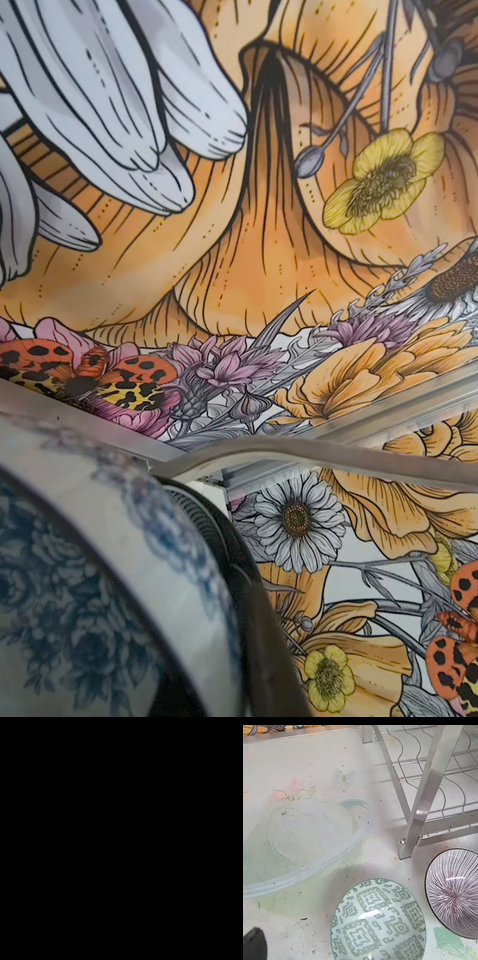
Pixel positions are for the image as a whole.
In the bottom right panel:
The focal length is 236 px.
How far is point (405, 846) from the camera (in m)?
0.36
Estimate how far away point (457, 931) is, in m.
0.30
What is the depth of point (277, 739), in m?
0.54
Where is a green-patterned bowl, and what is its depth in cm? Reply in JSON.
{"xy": [378, 934], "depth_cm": 33.1}
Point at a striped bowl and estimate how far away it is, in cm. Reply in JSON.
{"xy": [464, 894], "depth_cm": 36.0}
